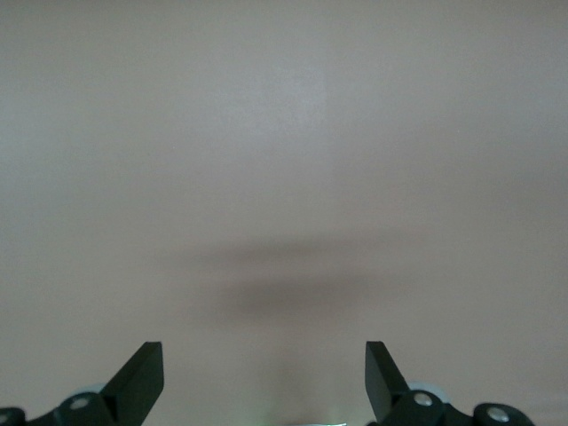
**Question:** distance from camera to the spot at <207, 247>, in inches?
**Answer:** It's about 23.9 inches away.

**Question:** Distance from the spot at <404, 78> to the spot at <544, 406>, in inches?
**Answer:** They're about 26.2 inches apart.

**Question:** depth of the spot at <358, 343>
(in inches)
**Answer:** Depth: 24.9 inches.

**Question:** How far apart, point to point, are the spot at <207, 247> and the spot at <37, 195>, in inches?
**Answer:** Roughly 12.2 inches in a straight line.

